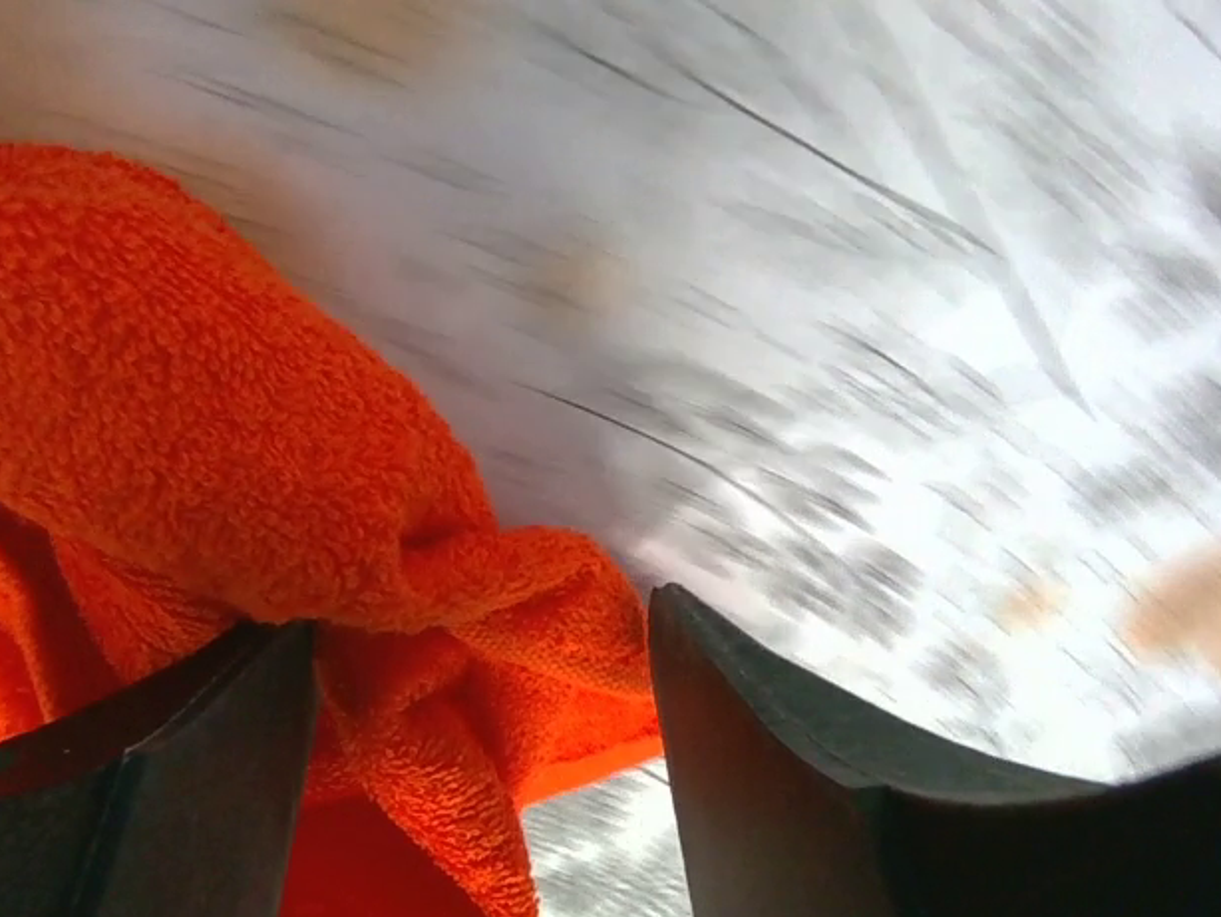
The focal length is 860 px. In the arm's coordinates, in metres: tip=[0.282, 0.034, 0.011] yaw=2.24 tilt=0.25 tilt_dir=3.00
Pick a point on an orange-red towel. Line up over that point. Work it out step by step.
Orange-red towel: pixel (32, 446)
Going straight down, the gripper lands at: (487, 598)
Gap right in the picture ≈ -0.054 m
Gap up in the picture ≈ 0.053 m
Picture right, in the arm's axes = (cos(yaw), sin(yaw)) = (cos(2.24), sin(2.24)) = (-0.620, 0.784)
Picture up, in the arm's axes = (-sin(yaw), cos(yaw)) = (-0.784, -0.620)
Move = gap right × picture right + gap up × picture up = -0.054 × (-0.620, 0.784) + 0.053 × (-0.784, -0.620) = (-0.008, -0.075) m
Goal = tip + move = (0.282, 0.034) + (-0.008, -0.075) = (0.274, -0.041) m
Distance to move = √((-0.008)² + (-0.075)²) = 0.075 m
Lined up to begin with (within 0.02 m)? 0.075 ≥ 0.02, so no
